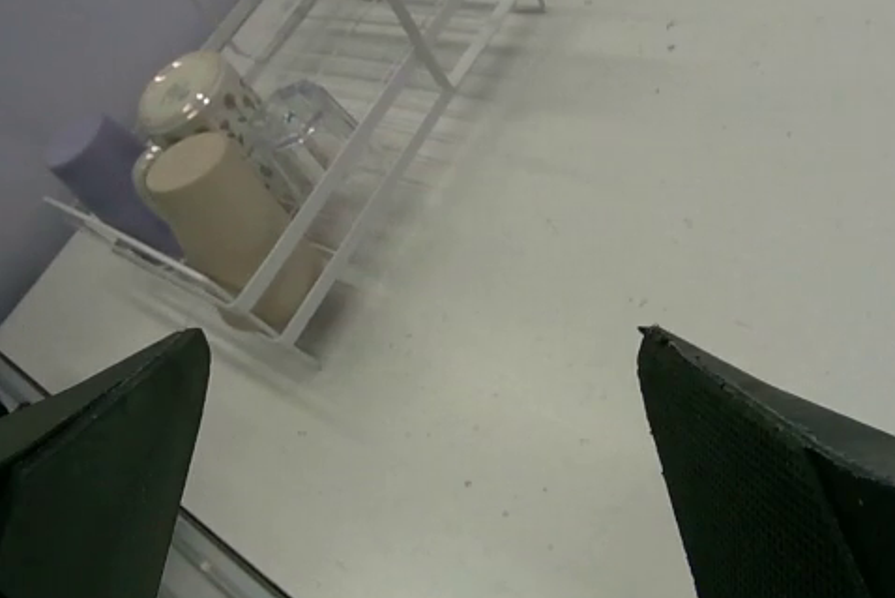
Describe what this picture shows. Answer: A gripper's two dark fingers are open above a white surface, with a white wire rack holding upside-down cups and a clear glass at the upper left.
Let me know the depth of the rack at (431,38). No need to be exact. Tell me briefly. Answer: Roughly 56 cm.
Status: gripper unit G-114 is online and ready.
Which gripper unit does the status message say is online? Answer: Unit G-114.
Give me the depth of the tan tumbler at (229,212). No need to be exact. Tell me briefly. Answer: The depth is 48 cm.
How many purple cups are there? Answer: There is one purple cup.
